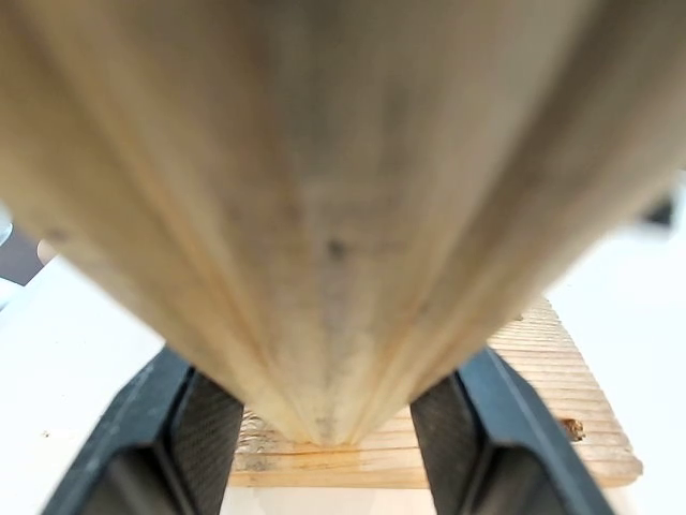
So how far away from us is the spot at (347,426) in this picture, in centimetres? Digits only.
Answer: 8.3
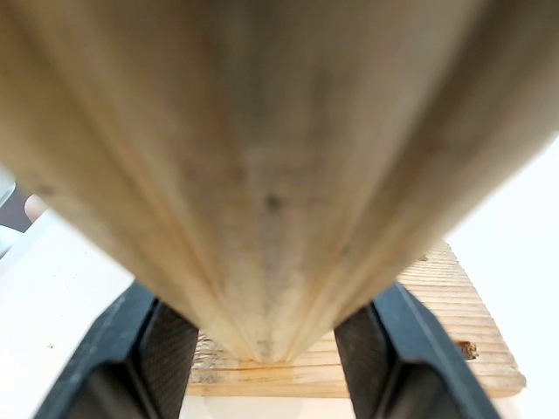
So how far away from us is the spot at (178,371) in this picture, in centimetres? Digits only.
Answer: 7.3
